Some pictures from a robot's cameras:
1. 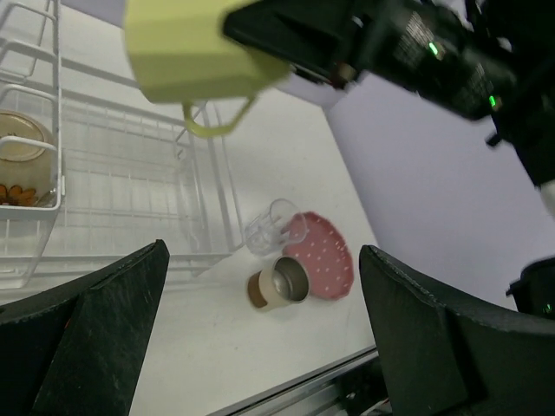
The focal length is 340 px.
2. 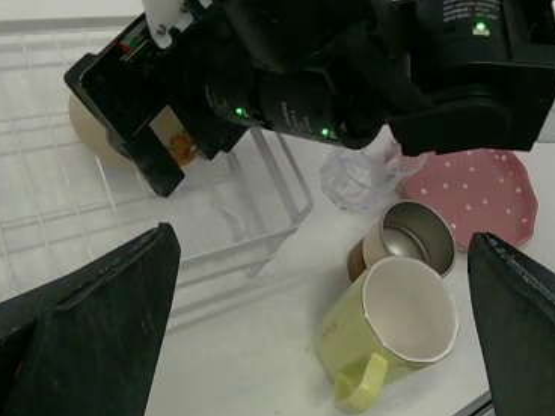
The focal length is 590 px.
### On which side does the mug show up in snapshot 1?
left

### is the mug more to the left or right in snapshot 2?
right

